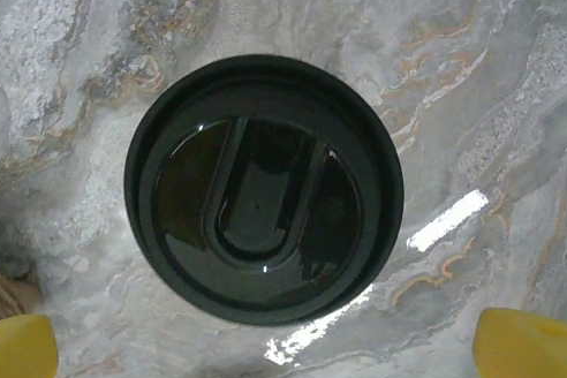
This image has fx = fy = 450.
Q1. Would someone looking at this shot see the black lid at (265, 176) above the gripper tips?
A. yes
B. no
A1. A. yes

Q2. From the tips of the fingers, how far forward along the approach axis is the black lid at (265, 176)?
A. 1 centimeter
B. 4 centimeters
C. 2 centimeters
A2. B. 4 centimeters

